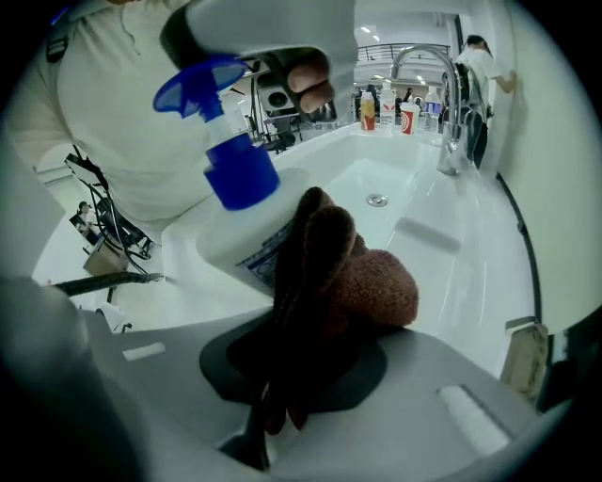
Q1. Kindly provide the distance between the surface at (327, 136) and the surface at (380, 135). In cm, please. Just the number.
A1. 22.9

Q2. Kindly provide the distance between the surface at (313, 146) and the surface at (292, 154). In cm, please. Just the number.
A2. 9.5

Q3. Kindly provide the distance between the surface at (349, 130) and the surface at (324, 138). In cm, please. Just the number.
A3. 19.3

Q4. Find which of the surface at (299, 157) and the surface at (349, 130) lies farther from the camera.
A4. surface at (349, 130)

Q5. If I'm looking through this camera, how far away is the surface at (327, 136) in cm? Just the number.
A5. 50.4

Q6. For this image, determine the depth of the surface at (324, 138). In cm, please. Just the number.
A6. 49.3

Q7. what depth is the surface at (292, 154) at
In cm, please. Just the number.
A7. 43.3

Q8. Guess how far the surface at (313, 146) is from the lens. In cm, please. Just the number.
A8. 45.8

